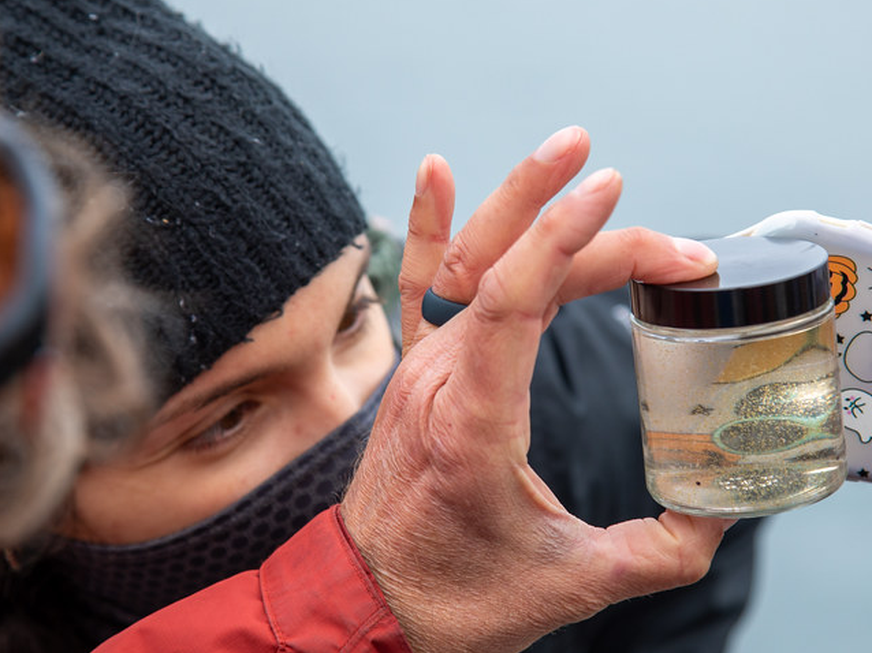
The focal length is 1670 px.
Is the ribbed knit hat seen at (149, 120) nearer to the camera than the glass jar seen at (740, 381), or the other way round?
The glass jar
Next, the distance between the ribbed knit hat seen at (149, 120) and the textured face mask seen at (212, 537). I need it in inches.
About 6.6 in
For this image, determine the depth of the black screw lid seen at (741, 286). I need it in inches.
About 19.7 in
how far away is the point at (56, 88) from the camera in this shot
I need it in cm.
About 64.1 cm
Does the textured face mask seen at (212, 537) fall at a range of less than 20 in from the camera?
No
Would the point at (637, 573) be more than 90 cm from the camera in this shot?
No
